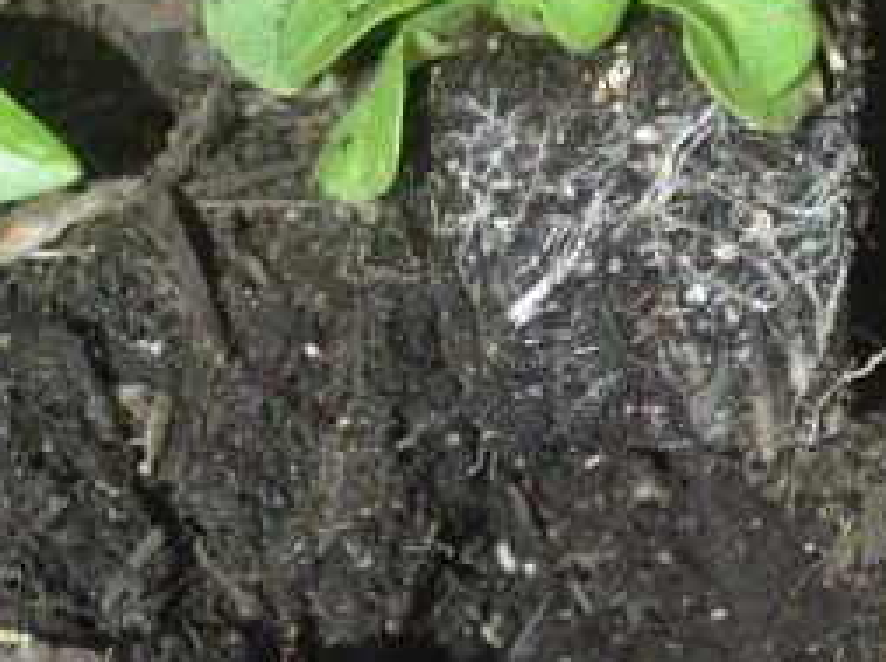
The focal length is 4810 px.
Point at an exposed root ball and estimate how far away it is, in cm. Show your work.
Position in the image: (639, 246)
Edge pixels: (428, 82), (828, 397)
Span in pixels = sqrt((828 - 428)**2 + (397 - 82)**2) = 509 px
Physical span ~ 8.7 cm
Distance from the camera = focal length * physical span / span in pixels = 4810 * 8.7 / 509 = 82.2 cm
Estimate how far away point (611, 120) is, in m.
0.81
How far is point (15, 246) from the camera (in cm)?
86.1
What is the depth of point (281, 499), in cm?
83.1
